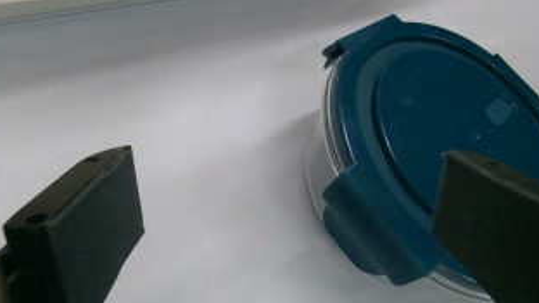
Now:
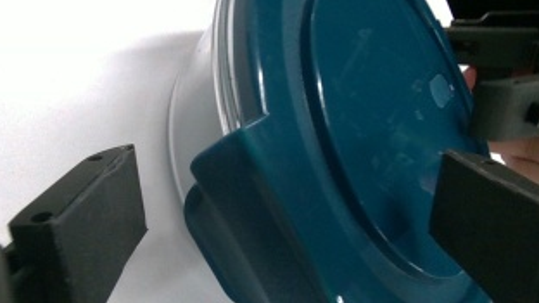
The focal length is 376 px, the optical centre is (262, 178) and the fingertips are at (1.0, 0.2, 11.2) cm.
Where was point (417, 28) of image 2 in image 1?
[473, 74]
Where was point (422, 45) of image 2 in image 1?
[478, 82]
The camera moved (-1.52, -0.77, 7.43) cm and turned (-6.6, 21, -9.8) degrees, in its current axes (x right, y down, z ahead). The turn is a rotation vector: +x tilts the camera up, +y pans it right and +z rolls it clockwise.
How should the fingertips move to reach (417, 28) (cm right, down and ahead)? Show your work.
Same point in image 1: (473, 74)
Lens distortion: small
Corrected for the turn = (473, 74) rotated by (6.6, -21, 9.8) degrees = (337, 66)
Parallax in x = 337 - 417 = -80 px
Pixels from centre = 337 - 262 = 75 px
Depth = (focal length * move right - pixels from centre * move ahead) / parallax = (376 * (-1.52) - 75 * 7.43) / (-80) = (-571.52 - 557.25) / (-80) = -1128.77 / (-80) = 14.1 cm
Right of the camera = (x - centre x) * depth / focal length = (417 - 262) * 14.1 / 376 = 5.8 cm
Down from the camera = (y - centre y) * depth / focal length = (28 - 178) * 14.1 / 376 = -5.6 cm
From the fingertips = (right, down, depth) - fingertips = (5.8, -5.6, 14.1) - (1.0, 0.2, 11.2) = (4.8, -5.8, 2.9) cm
Between the fingers? no
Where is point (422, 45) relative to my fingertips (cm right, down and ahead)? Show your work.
Same point in image 1: (478, 82)
Lens distortion: small
Corrected for the turn = (478, 82) rotated by (6.6, -21, 9.8) degrees = (339, 74)
Parallax in x = 339 - 422 = -83 px
Pixels from centre = 339 - 262 = 77 px
Depth = (focal length * move right - pixels from centre * move ahead) / parallax = (376 * (-1.52) - 77 * 7.43) / (-83) = (-571.52 - 572.11) / (-83) = -1143.63 / (-83) = 13.8 cm
Right of the camera = (x - centre x) * depth / focal length = (422 - 262) * 13.8 / 376 = 5.9 cm
Down from the camera = (y - centre y) * depth / focal length = (45 - 178) * 13.8 / 376 = -4.9 cm
From the fingertips = (right, down, depth) - fingertips = (5.9, -4.9, 13.8) - (1.0, 0.2, 11.2) = (4.9, -5.1, 2.6) cm
Between the fingers? no
